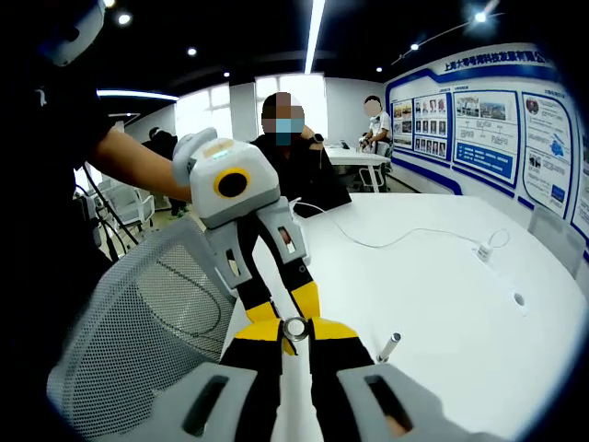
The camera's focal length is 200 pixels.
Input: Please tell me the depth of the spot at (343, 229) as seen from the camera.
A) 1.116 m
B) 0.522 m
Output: B
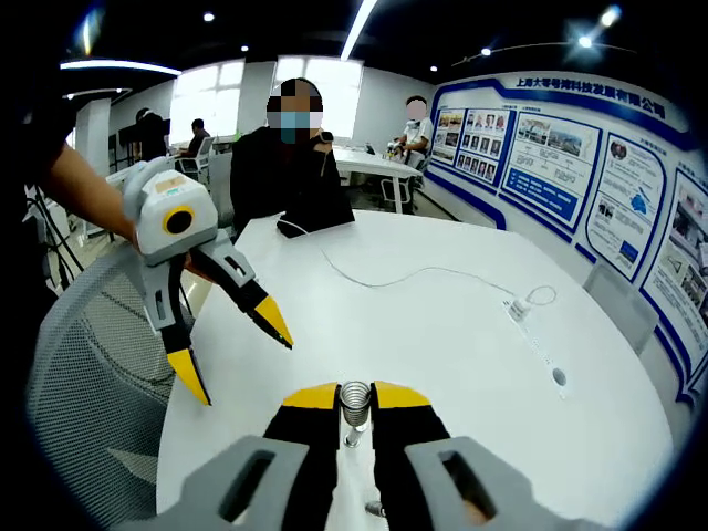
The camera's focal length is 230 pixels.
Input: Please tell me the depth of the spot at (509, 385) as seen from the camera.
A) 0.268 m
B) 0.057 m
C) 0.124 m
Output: A
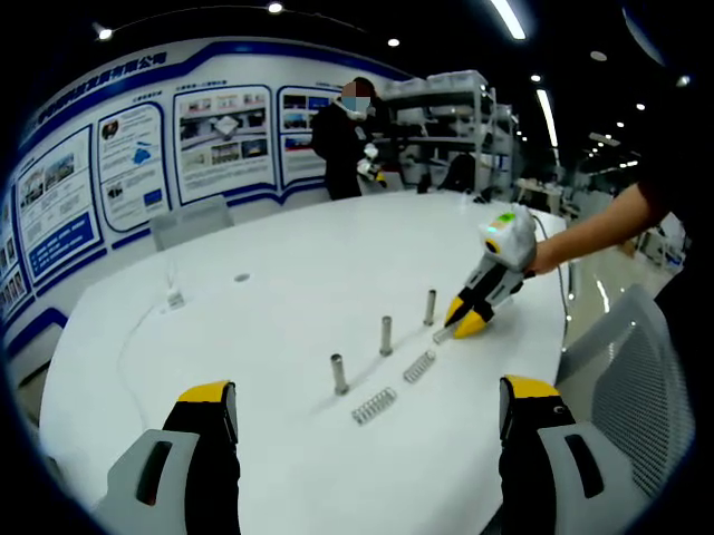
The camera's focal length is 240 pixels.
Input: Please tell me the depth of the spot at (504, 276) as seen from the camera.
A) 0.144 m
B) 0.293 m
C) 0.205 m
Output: B
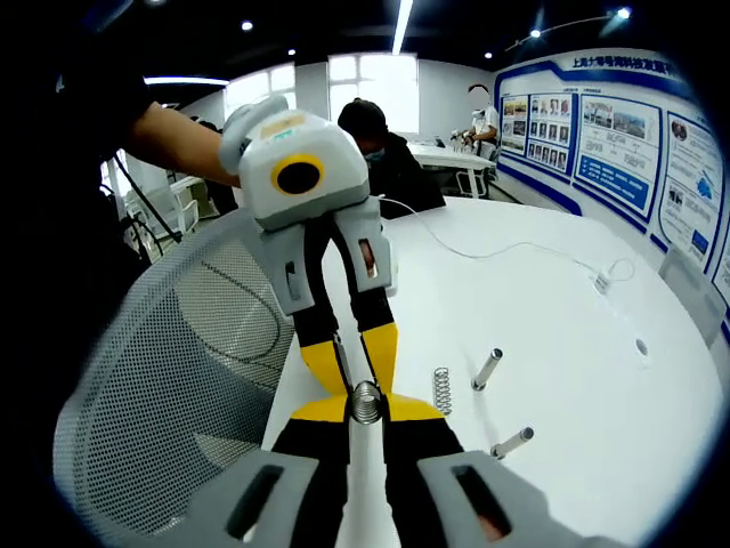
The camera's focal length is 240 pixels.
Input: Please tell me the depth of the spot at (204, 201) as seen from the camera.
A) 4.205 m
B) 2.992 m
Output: B
